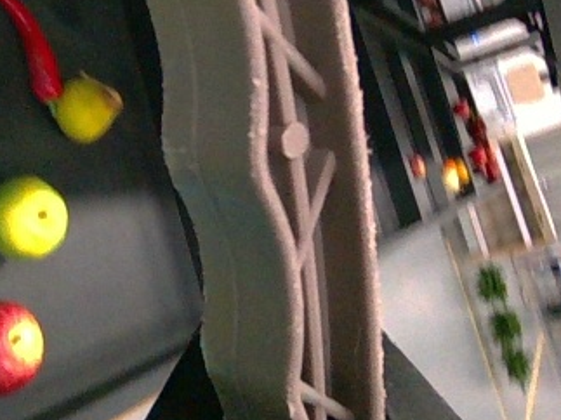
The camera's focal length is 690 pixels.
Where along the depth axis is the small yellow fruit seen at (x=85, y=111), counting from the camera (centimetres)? 79.9
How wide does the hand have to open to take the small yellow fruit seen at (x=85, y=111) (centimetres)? 6.4
